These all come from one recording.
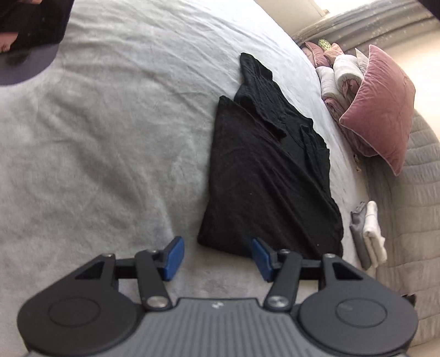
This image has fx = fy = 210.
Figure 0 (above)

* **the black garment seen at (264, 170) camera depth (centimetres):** 25.2
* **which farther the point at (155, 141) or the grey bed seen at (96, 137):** point at (155, 141)
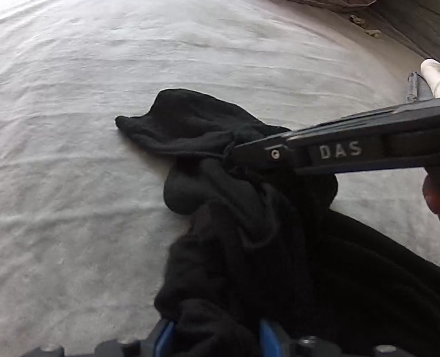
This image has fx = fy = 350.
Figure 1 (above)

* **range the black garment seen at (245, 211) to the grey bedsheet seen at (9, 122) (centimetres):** 22.0
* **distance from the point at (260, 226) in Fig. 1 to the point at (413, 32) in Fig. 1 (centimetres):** 100.4
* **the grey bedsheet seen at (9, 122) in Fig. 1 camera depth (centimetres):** 26.2
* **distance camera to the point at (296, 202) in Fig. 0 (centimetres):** 29.6
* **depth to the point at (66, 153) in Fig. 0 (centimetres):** 11.3
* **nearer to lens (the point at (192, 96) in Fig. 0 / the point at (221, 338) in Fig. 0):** point at (221, 338) in Fig. 0
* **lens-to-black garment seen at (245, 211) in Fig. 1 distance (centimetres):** 18.5
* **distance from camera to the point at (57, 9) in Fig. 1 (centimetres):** 48.8
